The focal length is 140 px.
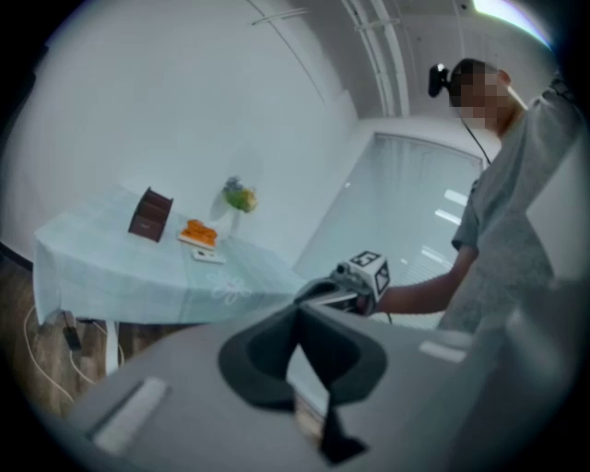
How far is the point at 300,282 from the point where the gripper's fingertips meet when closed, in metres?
0.852

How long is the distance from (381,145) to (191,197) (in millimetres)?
1622

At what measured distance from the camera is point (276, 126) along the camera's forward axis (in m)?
0.801

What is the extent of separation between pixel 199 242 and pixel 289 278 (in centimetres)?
54.0

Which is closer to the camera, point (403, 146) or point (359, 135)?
point (403, 146)

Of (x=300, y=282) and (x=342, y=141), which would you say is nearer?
(x=300, y=282)

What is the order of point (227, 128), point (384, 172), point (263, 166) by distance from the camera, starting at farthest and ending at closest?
point (384, 172), point (263, 166), point (227, 128)

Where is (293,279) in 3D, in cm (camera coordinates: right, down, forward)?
(-2.1, 27.7, 88.1)

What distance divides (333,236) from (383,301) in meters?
0.819

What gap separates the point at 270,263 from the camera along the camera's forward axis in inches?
35.62

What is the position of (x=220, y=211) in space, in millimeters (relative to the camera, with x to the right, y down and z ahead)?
(-483, -164, 811)

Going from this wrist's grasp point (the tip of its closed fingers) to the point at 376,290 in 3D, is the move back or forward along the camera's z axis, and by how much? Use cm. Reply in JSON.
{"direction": "forward", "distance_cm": 10.6}

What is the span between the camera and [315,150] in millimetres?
1108

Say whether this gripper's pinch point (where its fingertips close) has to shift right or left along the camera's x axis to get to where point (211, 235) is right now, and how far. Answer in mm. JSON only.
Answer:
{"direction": "left", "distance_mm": 373}

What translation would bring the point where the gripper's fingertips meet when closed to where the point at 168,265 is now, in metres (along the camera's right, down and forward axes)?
(-0.347, 0.020, 0.176)

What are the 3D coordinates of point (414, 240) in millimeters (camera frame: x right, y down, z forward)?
(758, 18, 741)

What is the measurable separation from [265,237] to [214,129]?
83.1 cm

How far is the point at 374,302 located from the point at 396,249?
2.515 feet

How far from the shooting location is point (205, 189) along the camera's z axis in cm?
69.4

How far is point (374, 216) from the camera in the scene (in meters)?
0.933

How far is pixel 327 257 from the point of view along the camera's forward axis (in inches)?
40.24

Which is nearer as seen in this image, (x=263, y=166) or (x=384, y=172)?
(x=263, y=166)

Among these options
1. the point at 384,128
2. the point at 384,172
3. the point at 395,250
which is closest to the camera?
the point at 395,250

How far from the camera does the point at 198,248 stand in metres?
0.484

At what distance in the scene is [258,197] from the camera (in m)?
0.949

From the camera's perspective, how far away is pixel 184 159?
556mm

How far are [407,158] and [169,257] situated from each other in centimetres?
162.2
